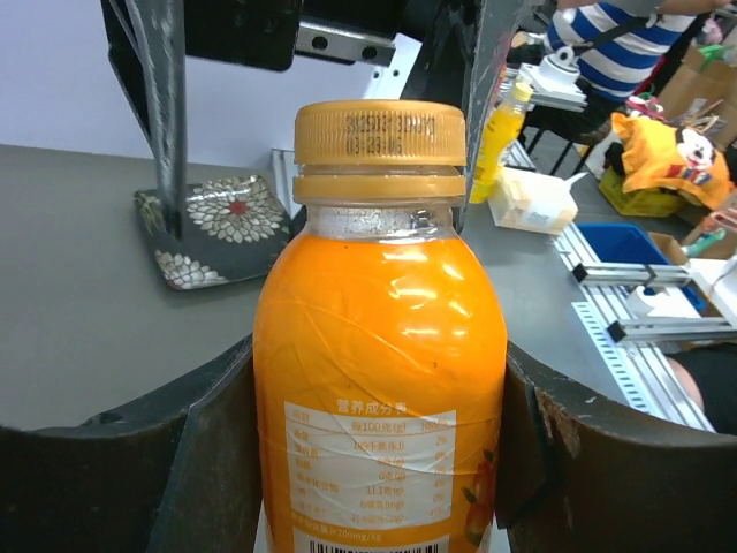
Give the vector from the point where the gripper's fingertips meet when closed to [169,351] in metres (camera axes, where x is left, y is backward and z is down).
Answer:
(0.231, -0.355, 0.065)

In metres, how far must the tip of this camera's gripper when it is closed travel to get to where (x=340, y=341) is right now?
0.064

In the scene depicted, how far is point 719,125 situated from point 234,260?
3991mm

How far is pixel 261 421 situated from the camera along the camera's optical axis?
10.6 cm

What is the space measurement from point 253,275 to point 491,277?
37.9cm

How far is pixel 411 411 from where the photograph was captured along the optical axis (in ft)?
0.285

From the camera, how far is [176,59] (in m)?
0.109

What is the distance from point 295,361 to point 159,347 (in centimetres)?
47.6

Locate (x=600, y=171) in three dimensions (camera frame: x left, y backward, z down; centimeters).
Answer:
(-145.2, -287.0, -68.1)

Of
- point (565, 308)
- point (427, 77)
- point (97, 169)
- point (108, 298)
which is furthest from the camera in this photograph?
point (565, 308)

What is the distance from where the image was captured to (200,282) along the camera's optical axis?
1.835 ft

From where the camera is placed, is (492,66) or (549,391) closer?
(549,391)

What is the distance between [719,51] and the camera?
305.0cm

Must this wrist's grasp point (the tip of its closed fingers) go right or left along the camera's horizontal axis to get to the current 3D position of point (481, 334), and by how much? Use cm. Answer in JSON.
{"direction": "right", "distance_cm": 2.1}

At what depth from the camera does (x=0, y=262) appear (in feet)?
1.700

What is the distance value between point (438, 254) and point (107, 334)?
0.512 m

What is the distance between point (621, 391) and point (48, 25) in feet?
3.034

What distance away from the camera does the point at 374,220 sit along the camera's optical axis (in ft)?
0.305

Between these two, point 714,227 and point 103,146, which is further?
point 714,227

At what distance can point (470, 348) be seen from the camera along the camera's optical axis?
9.0 centimetres

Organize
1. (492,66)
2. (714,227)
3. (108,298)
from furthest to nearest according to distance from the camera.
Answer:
(714,227) → (108,298) → (492,66)

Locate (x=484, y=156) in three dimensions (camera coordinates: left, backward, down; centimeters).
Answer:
(-19.4, -79.2, -21.4)

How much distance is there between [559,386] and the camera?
0.092 meters

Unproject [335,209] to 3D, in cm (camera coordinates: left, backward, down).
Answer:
(0.8, -9.5, -1.4)

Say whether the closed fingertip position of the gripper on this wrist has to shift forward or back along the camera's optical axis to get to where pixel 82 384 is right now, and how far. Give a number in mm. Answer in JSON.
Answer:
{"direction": "forward", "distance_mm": 305}

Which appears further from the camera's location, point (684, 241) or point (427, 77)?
point (684, 241)

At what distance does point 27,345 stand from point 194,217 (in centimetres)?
25.5
